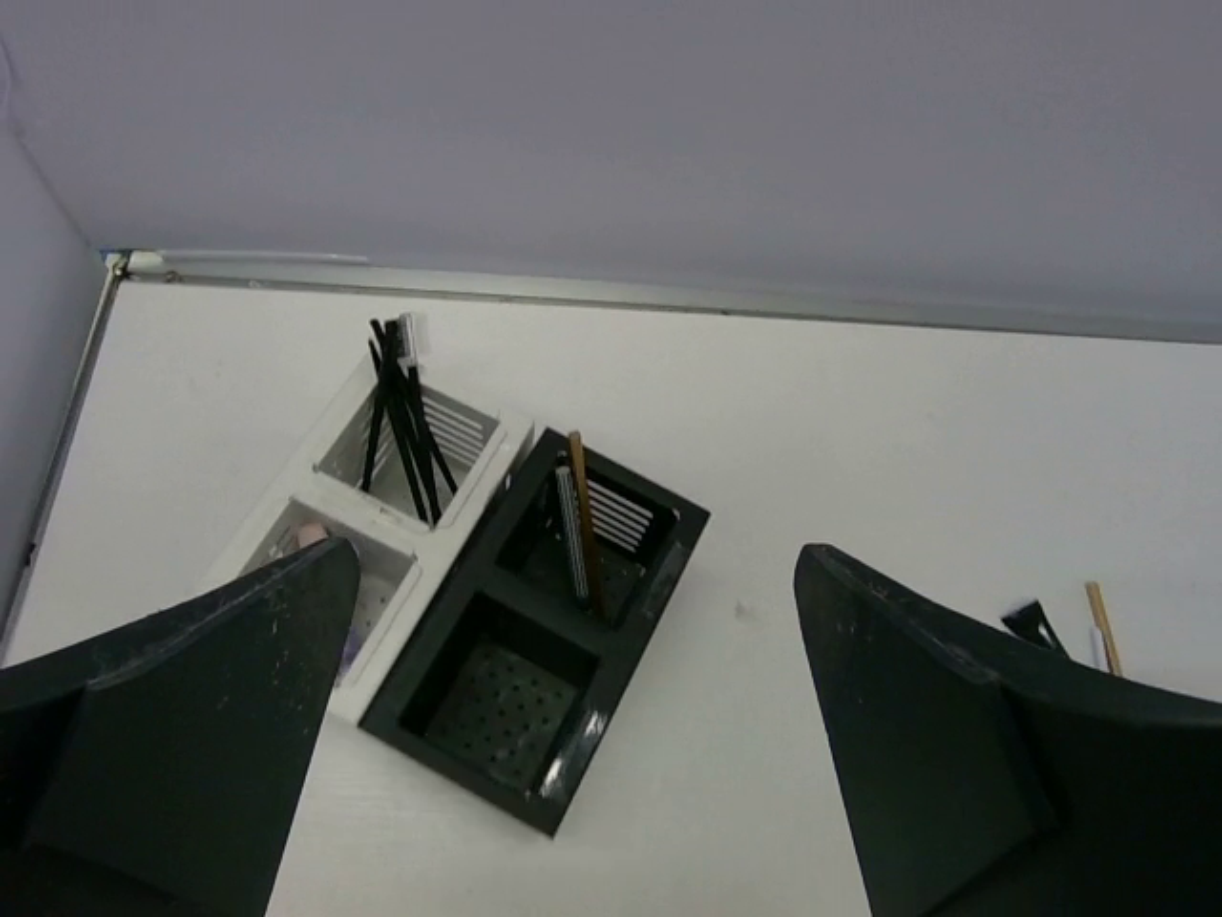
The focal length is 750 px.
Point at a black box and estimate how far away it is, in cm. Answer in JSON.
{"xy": [459, 763], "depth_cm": 35.2}
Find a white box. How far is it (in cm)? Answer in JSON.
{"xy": [493, 436], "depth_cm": 42.2}
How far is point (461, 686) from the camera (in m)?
0.465
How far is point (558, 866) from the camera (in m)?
0.451
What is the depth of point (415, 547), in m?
0.392
